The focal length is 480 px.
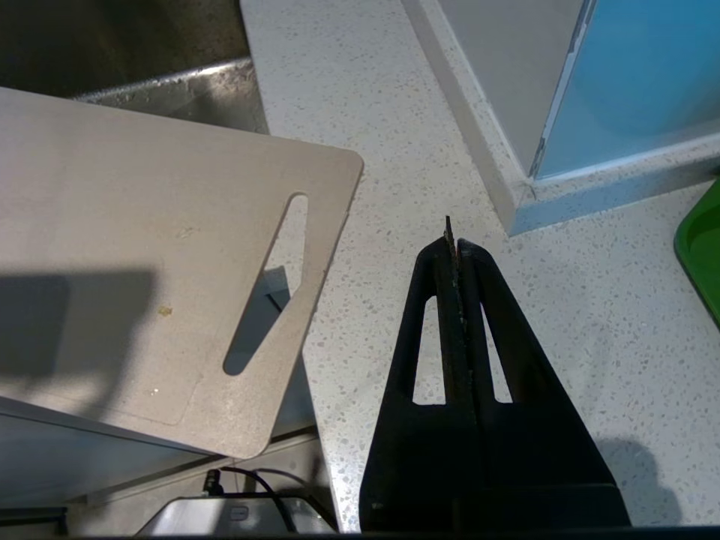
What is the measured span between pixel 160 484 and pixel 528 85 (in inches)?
47.66

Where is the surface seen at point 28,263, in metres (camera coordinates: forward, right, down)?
(0.390, -0.251, -0.005)

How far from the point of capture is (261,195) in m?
0.400

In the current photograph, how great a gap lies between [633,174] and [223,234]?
31.5 centimetres

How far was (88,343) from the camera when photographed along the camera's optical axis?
0.358m

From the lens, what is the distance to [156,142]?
1.406ft

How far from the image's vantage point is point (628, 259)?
348mm

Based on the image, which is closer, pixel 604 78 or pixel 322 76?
pixel 604 78

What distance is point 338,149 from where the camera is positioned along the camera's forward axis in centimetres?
41.3

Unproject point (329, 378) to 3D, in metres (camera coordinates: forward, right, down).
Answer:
(0.335, -0.020, 0.075)

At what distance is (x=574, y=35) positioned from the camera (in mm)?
237

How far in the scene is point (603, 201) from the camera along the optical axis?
356 mm

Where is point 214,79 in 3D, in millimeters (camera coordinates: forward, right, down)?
(753, -219, -290)

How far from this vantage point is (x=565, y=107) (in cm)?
27.6

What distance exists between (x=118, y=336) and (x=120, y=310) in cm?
2.0

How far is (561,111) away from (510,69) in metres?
0.058

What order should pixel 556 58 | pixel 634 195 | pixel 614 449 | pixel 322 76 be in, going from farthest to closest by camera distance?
pixel 322 76 > pixel 634 195 > pixel 614 449 > pixel 556 58

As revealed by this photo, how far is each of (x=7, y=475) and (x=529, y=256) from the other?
841 mm

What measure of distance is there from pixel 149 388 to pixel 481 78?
1.089 ft

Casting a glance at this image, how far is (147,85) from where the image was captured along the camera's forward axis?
0.763 meters

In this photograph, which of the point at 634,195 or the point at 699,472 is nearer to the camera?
the point at 699,472

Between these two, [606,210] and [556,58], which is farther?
[606,210]

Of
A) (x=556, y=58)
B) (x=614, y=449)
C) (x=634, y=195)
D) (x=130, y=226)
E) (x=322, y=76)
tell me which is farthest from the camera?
(x=322, y=76)
